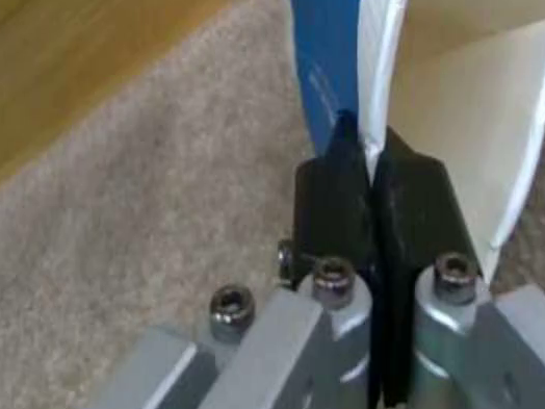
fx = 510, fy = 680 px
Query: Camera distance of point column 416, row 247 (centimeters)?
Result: 9.9cm
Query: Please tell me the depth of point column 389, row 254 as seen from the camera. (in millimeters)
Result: 103mm
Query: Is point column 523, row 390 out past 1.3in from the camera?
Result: Yes
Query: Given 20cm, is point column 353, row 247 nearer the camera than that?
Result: Yes
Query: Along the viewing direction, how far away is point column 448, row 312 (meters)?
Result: 0.089m
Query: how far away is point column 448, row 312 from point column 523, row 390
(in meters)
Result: 0.017m
